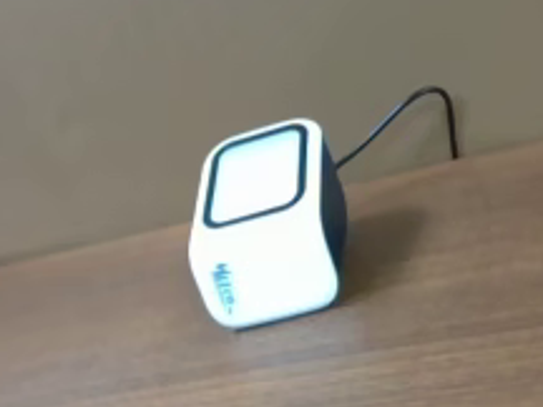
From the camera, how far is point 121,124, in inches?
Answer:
27.8 inches
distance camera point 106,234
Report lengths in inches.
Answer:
30.4 inches
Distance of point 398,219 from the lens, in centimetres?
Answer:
57.4 centimetres
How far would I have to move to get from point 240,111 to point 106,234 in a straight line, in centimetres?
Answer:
19.3 centimetres
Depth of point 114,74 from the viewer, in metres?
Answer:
0.682 metres
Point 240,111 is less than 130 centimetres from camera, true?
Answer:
Yes
